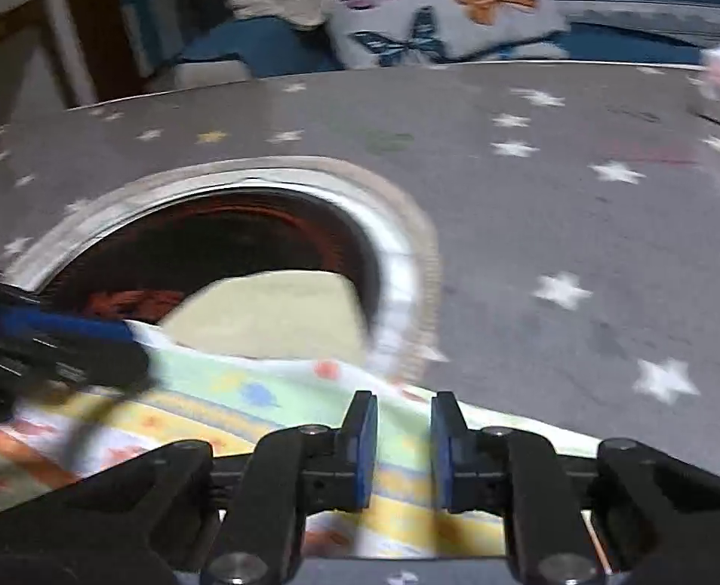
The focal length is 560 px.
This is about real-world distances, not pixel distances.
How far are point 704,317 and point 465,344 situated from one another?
4.58 inches

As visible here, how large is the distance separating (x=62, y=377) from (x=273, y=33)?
1362 millimetres

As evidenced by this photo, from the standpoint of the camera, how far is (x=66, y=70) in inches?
90.10

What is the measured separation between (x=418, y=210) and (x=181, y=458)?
0.265 metres

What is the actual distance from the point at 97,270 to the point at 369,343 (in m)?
0.209

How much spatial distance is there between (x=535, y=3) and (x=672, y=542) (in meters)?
1.607

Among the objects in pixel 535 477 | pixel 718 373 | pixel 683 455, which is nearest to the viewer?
pixel 535 477

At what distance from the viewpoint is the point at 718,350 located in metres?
0.211

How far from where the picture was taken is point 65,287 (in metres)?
0.341

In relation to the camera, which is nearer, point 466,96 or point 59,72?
point 466,96

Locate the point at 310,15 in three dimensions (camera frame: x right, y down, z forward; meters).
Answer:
(-0.152, -0.783, 1.451)

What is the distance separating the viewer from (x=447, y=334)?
25.2cm

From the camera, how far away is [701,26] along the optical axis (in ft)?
4.704

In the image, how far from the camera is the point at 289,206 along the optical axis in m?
0.365

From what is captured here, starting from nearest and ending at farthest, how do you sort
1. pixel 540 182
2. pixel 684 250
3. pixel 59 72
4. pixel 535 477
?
1. pixel 535 477
2. pixel 684 250
3. pixel 540 182
4. pixel 59 72

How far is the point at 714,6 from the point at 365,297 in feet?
6.113

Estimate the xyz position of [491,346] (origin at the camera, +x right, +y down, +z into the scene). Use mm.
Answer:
(57, 24, 240)

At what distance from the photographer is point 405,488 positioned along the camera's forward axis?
182 mm

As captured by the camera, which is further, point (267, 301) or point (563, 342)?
point (267, 301)

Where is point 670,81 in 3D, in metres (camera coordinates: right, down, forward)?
(0.286, -0.195, 0.435)

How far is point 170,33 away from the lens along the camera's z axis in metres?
3.158

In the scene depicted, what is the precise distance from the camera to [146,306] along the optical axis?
313mm
